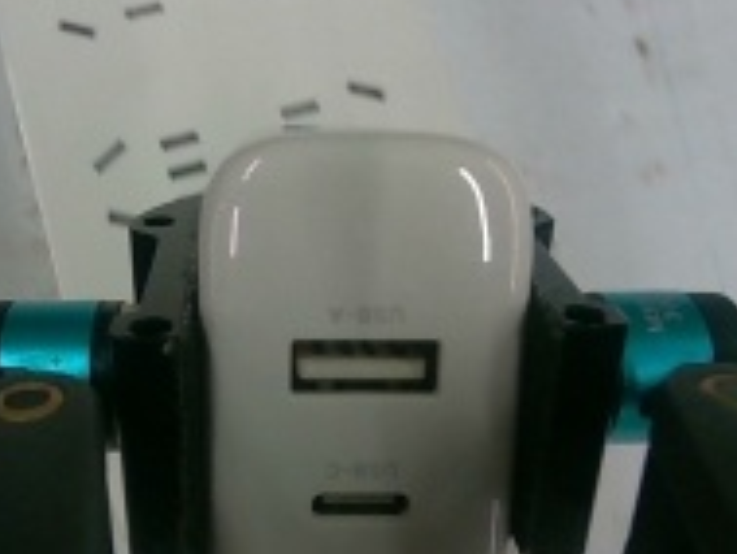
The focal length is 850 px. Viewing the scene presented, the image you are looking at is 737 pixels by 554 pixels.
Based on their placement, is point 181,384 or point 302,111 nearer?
point 181,384

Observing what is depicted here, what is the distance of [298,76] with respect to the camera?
0.574ft

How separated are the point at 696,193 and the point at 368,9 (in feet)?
0.307

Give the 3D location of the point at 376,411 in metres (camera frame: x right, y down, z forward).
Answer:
(0.001, 0.014, 0.090)

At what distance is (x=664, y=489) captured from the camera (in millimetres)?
78

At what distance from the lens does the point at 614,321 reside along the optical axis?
0.085 meters

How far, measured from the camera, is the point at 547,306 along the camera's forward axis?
0.089 m

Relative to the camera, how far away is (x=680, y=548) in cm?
7.5

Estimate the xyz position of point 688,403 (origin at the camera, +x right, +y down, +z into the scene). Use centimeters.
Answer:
(2.8, 1.1, 7.8)

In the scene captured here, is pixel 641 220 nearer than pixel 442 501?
No

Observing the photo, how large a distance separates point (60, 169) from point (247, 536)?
10.0cm

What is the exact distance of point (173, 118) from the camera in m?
0.169

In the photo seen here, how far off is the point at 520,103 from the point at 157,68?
9.0cm

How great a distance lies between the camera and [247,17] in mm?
176

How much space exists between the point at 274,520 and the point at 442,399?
0.023 m

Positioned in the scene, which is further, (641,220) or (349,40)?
(641,220)

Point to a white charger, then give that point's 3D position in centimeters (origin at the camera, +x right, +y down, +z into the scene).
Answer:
(364,388), at (-0.1, 1.2, 9.0)

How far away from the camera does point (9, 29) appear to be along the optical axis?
0.551ft
